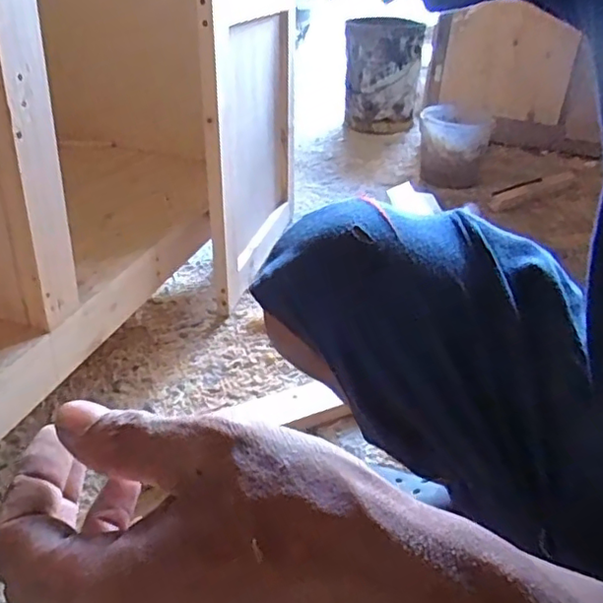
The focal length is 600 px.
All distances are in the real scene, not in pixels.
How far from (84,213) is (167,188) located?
0.20 meters

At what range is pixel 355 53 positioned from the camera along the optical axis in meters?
2.15

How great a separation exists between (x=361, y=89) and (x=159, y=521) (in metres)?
2.19

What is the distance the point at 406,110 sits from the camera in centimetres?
224.5

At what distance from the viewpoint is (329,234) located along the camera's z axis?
1.192 feet

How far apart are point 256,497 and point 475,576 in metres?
0.06

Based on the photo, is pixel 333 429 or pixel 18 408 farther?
pixel 333 429

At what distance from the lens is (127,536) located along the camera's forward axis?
166mm

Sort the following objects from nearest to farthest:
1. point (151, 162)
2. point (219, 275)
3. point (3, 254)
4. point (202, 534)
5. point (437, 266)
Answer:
1. point (202, 534)
2. point (437, 266)
3. point (3, 254)
4. point (219, 275)
5. point (151, 162)

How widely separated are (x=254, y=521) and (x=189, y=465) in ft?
0.09

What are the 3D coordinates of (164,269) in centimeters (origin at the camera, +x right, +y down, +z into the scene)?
(-21.9, -5.1, 95.0)

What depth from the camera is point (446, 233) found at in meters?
0.39

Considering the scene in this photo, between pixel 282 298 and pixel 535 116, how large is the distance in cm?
186.9

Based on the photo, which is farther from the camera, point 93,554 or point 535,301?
point 535,301

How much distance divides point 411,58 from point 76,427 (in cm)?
219.5

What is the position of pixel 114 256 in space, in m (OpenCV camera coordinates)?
(-0.276, -0.066, 0.883)

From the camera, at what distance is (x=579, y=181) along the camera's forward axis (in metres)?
1.72

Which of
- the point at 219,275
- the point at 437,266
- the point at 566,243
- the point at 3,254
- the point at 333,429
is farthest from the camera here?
the point at 566,243

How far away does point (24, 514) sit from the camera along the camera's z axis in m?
0.19

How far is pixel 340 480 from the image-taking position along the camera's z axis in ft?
0.55

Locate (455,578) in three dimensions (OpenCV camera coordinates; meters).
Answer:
(0.040, 0.072, 0.155)

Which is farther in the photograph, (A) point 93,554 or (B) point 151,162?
(B) point 151,162

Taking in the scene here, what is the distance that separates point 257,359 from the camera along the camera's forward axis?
96.4cm
